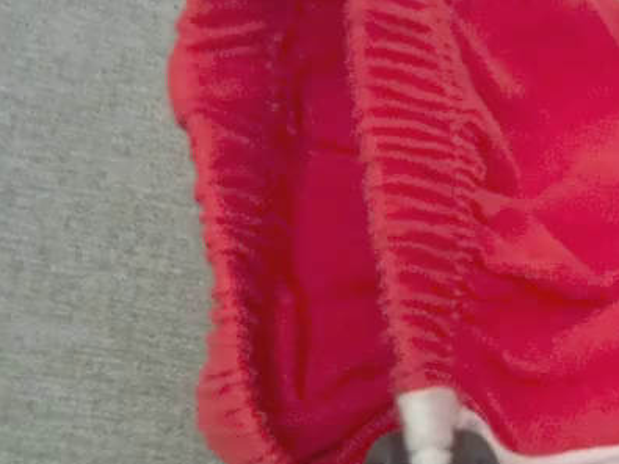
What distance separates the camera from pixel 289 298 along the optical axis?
12.4cm

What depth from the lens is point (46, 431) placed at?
0.126 metres

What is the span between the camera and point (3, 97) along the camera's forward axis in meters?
0.164

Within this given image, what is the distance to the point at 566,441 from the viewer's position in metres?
0.121

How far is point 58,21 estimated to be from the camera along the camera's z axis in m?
0.180

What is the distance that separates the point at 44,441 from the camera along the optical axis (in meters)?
0.125

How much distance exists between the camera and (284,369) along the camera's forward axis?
12.1cm

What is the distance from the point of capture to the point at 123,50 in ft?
0.583

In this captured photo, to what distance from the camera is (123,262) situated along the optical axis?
146 mm
